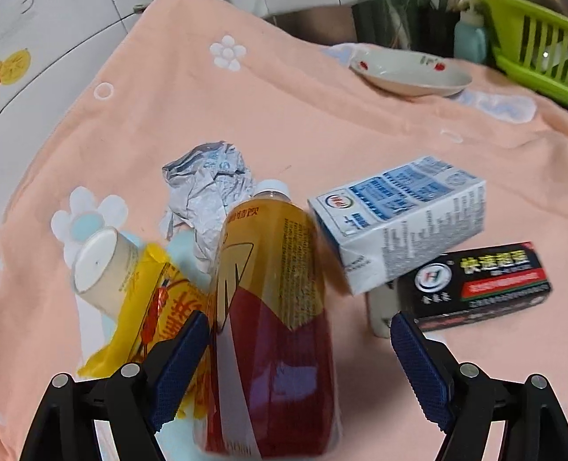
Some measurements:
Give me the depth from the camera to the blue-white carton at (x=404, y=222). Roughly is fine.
14 centimetres
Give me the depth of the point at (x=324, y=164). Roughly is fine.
25 centimetres
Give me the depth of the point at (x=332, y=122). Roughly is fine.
27 centimetres
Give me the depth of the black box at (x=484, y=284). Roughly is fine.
13 centimetres
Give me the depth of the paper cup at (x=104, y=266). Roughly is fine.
14 centimetres
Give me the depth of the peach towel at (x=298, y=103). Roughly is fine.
28 centimetres
